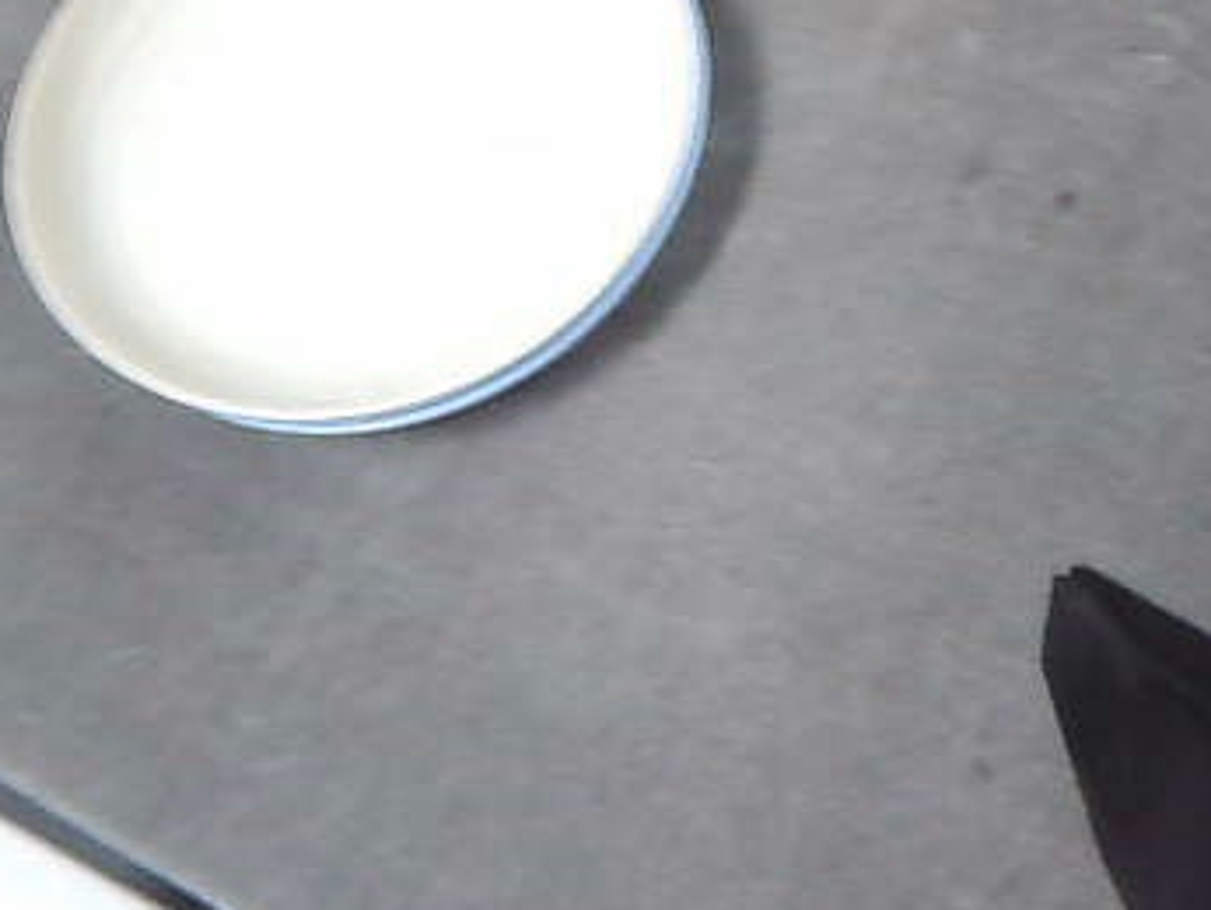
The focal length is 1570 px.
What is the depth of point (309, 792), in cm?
39.9
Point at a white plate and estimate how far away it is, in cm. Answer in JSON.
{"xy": [351, 120], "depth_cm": 48.2}
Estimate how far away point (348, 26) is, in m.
0.498
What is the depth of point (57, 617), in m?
0.441
